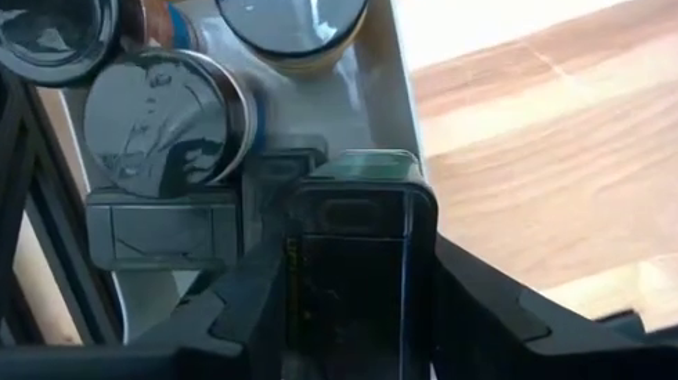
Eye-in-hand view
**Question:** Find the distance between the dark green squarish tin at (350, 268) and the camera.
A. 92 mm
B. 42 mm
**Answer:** A

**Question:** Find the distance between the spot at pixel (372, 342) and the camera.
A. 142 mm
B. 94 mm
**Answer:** B

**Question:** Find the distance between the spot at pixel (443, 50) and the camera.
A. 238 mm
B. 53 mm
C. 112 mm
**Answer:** A

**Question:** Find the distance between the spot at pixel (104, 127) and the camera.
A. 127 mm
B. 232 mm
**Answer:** A

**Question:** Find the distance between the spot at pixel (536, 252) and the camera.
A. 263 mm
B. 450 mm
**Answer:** A

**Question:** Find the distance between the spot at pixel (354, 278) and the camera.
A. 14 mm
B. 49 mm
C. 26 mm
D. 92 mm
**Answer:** D

